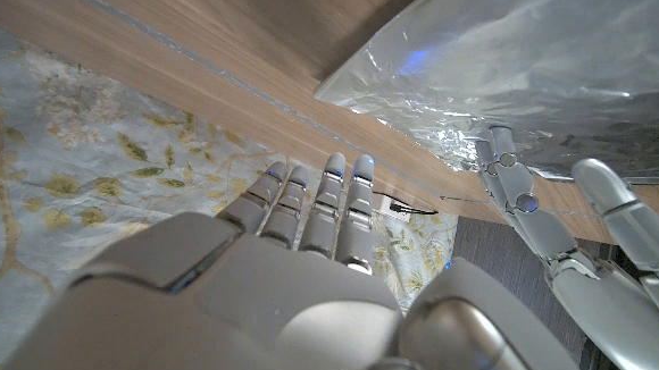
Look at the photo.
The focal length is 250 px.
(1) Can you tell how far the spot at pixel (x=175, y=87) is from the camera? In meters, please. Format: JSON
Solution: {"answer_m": 0.346}
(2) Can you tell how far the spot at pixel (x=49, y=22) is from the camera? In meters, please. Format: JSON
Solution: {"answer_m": 0.267}
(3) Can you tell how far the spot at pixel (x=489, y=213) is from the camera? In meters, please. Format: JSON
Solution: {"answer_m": 0.518}
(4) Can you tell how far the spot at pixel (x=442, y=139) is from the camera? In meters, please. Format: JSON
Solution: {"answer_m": 0.231}
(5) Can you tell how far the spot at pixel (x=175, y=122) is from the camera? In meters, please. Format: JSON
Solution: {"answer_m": 0.445}
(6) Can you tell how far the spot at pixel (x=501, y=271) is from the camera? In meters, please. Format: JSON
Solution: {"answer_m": 1.469}
